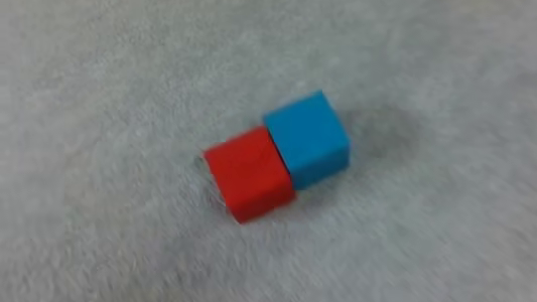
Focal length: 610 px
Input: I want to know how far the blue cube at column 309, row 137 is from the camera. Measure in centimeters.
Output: 35.4cm
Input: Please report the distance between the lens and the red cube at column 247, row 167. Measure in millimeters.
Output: 350mm
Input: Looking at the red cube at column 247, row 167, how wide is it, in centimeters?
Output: 3.9cm
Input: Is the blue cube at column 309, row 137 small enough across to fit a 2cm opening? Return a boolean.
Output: false
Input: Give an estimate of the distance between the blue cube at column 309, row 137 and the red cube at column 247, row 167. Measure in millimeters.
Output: 40mm
